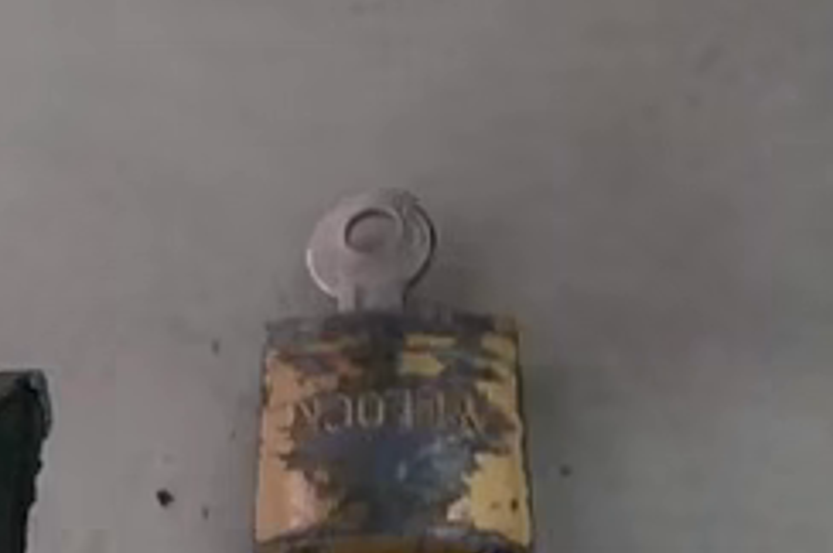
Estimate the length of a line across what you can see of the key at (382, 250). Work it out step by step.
Real span ~ 1.3 cm
Edges: (305, 250), (431, 250)
Span in pixels = 431 - 305 = 126 px
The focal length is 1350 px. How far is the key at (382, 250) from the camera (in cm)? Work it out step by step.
Depth = focal length * real span / span in pixels = 1350 * 1.3 / 126 = 13.9 cm
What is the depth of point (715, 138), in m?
0.142
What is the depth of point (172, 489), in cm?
12.3
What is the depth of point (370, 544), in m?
0.112
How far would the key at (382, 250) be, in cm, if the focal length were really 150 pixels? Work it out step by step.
Depth = focal length * real span / span in pixels = 150 * 1.3 / 126 = 1.5 cm
